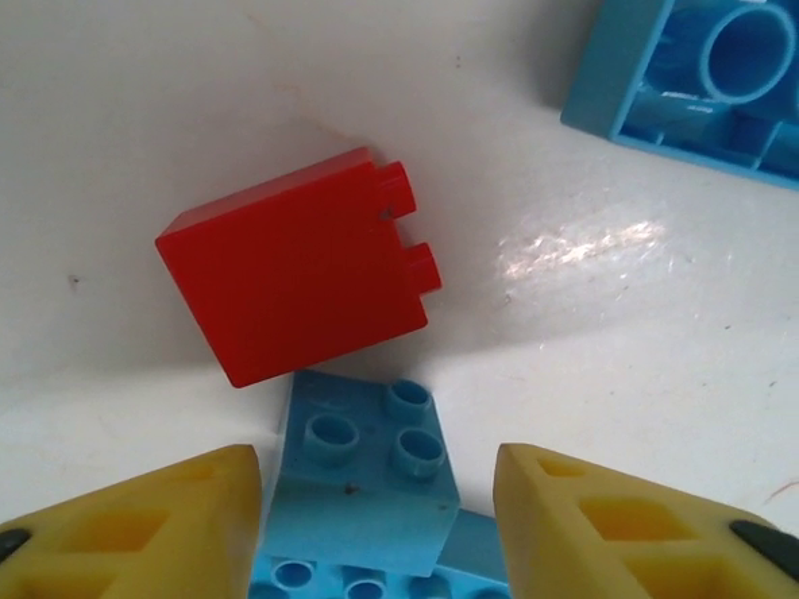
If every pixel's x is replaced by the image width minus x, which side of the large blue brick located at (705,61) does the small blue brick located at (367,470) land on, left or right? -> right
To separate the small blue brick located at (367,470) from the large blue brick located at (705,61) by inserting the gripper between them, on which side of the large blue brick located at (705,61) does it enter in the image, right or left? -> left
